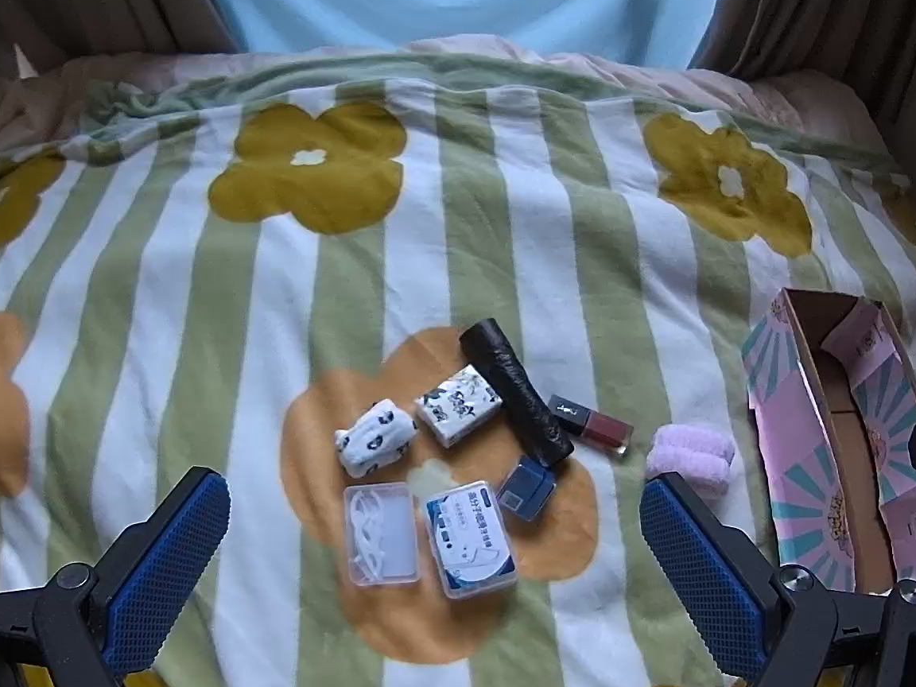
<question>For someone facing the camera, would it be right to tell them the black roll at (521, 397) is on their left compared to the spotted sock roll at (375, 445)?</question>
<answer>Yes</answer>
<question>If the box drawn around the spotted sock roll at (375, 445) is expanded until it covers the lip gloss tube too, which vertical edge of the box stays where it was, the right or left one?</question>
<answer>Left</answer>
